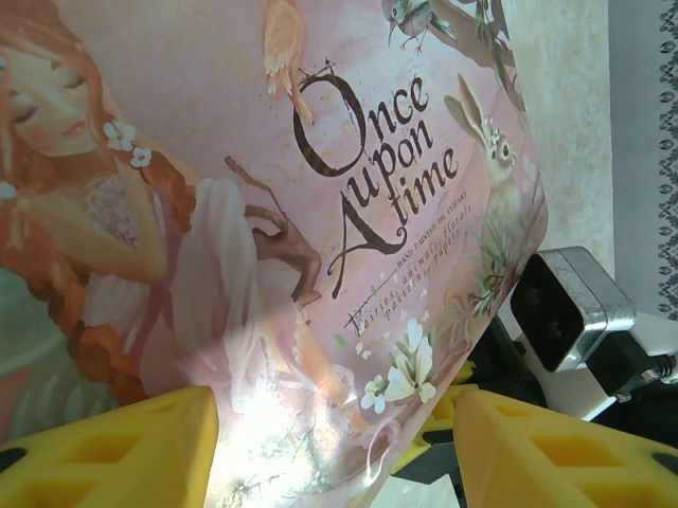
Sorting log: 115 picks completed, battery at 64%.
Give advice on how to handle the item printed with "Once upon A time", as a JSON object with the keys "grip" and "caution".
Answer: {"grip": "Hold it gently by its edges", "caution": "Avoid scratching or creasing the glossy printed surface"}
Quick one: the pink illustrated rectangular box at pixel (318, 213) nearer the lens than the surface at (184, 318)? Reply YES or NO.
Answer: NO.
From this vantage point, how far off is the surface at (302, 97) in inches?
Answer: Roughly 4.2 inches.
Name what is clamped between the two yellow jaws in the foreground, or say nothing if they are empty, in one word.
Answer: Nothing
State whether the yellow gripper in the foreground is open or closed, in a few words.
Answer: It is open.
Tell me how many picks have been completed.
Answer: 115 picks have been completed.
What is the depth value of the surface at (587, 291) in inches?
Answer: Roughly 6.4 inches.
